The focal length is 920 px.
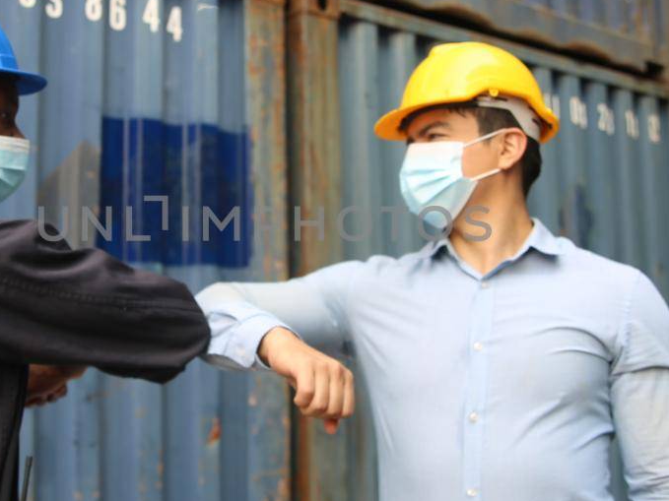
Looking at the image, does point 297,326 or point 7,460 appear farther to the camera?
point 297,326

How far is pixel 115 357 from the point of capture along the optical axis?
1.68 metres

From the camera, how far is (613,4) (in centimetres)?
520

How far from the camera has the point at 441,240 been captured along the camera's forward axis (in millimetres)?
2255

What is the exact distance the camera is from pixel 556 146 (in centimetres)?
462

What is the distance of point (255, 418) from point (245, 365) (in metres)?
1.48

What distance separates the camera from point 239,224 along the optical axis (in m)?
3.40

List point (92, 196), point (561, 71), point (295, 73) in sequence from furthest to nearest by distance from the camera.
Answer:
1. point (561, 71)
2. point (295, 73)
3. point (92, 196)

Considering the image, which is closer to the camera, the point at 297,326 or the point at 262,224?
the point at 297,326

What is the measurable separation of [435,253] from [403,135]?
388 millimetres

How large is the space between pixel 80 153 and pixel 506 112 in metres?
1.48

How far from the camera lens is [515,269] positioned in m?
2.17

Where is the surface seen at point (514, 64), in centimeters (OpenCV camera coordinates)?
(43, -45, 226)

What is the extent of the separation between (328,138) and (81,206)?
3.68ft

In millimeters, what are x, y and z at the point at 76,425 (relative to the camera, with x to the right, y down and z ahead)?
(-833, 563, 2918)

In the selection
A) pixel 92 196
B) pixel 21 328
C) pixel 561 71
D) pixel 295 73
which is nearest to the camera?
pixel 21 328

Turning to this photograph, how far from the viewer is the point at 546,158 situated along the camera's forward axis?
14.9 ft

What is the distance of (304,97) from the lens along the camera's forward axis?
3.65 m

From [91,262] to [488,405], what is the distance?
3.00ft

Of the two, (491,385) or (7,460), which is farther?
(491,385)

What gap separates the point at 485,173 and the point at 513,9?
2570 mm

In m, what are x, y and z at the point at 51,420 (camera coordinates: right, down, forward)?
(-0.90, 0.54, 2.88)

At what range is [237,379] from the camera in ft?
11.0
